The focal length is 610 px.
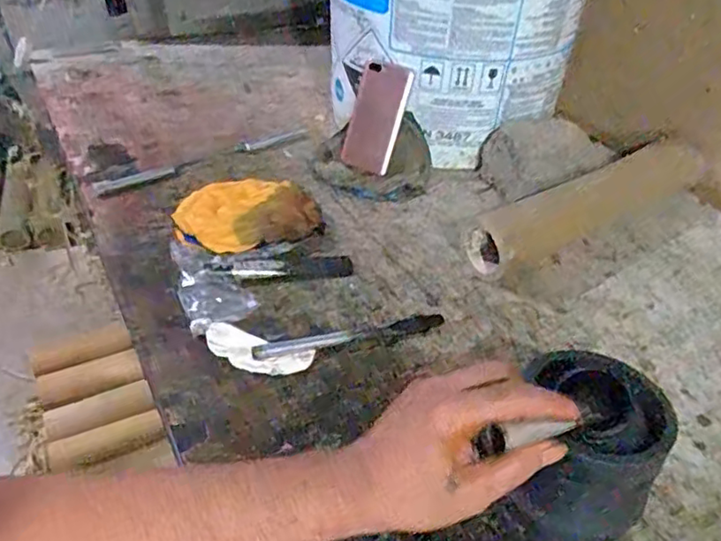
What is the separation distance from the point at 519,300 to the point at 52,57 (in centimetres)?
94.4

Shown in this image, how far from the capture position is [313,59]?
1.149 meters

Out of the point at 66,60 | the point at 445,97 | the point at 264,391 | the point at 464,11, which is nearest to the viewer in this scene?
the point at 264,391

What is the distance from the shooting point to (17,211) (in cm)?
149.7

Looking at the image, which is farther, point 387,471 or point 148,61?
point 148,61

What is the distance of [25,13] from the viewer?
1845mm

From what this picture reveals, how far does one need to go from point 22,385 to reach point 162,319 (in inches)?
26.20

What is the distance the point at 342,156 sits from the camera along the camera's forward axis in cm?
84.2

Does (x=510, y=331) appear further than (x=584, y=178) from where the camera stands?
No

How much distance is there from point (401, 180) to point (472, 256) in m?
0.179

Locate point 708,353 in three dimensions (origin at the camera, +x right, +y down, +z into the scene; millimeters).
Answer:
(341, 81, 603)

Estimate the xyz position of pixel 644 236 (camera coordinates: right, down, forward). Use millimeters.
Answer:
(343, -41, 742)

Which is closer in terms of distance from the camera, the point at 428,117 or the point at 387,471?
the point at 387,471

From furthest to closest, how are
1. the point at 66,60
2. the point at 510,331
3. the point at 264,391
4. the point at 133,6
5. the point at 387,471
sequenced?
the point at 133,6 → the point at 66,60 → the point at 510,331 → the point at 264,391 → the point at 387,471

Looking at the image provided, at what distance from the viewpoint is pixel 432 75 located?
78.2 cm

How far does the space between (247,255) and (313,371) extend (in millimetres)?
173

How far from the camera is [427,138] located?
83.7 centimetres

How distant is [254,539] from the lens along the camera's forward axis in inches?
12.97

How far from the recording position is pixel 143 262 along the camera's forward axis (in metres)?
0.665

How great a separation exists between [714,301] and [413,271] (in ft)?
1.063

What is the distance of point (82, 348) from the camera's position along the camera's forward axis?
109.0cm

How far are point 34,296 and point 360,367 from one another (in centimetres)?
113.9

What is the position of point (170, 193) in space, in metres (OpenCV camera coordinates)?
(-0.236, -0.096, 0.767)
